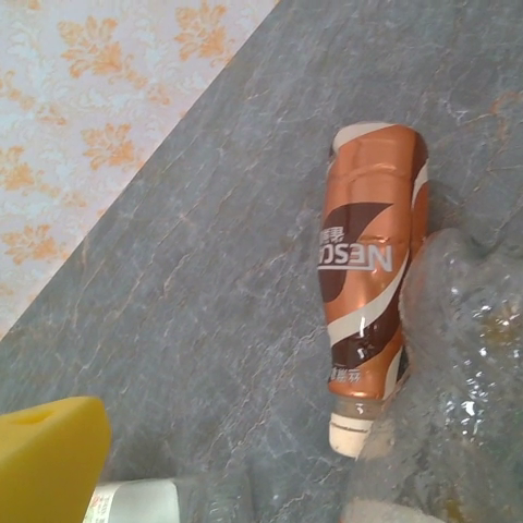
- which way to nudge the arm for the brown bottle at (369, 304), left or right
Use a full sentence.
- The brown bottle at (369, 304) lies to the gripper's right.
- How far is the brown bottle at (369, 304) beyond where the jaws currently end, along the gripper axis? Use millimeters. Use a full sentence.
- Ignoring sideways offset, the brown bottle at (369, 304) is ahead of the fingertips along the tool axis by 103 millimeters.
